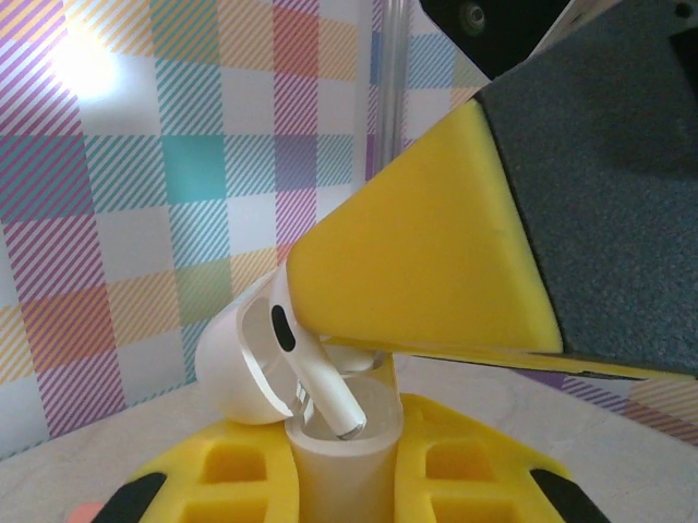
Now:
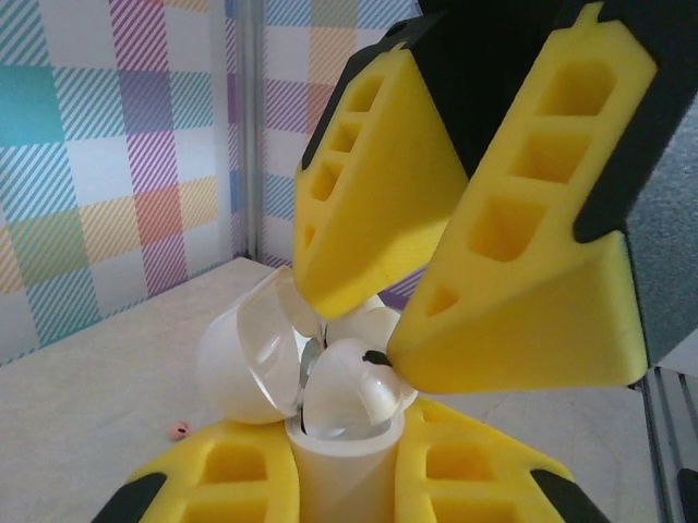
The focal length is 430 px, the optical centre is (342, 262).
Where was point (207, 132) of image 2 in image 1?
[346, 189]
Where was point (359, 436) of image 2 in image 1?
moved
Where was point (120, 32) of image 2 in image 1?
[280, 103]
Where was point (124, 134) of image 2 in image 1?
[274, 191]
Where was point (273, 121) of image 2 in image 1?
hidden
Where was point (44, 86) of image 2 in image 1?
[216, 151]
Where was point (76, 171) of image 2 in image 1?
[232, 224]
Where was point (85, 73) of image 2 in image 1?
[248, 139]
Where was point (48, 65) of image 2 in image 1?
[221, 134]
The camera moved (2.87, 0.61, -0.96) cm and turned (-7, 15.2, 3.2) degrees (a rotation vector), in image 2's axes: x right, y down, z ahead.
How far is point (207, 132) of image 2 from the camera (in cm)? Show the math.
Same point in image 1: (346, 189)
Lens distortion: small
Without the rotation = (346, 189) rotated by (7, -15.2, -3.2) degrees = (222, 133)
Disparity in x = 222 - 207 = 15 px
Pixels from centre = 222 - 342 = -120 px
Depth = (focal length * move right - pixels from centre * move ahead) / disparity = (430 * 2.87 - (-120) * (-0.96)) / 15 = (1234.1 - 115.2) / 15 = 1118.9 / 15 = 74.6 cm
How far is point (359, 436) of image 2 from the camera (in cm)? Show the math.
Same point in image 1: it moved, so can't triangulate
Depth by eye: about 6.7 cm
